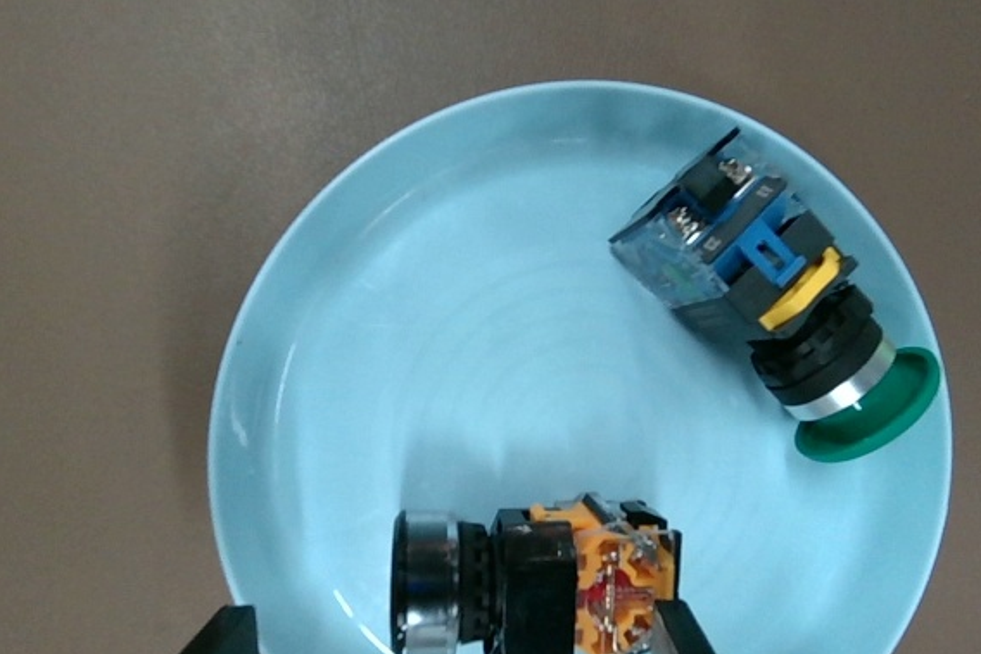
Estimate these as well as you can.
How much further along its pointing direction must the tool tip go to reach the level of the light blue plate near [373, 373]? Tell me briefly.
The light blue plate near [373, 373]: 1.6 cm.
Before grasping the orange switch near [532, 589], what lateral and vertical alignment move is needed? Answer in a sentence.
It needs 1.7 cm right and 1.3 cm up.
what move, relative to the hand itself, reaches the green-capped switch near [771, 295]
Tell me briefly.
Should be 7.1 cm right, 7.9 cm up and 0.7 cm back.
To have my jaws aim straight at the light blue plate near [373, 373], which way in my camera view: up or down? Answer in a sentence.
I'd say up.
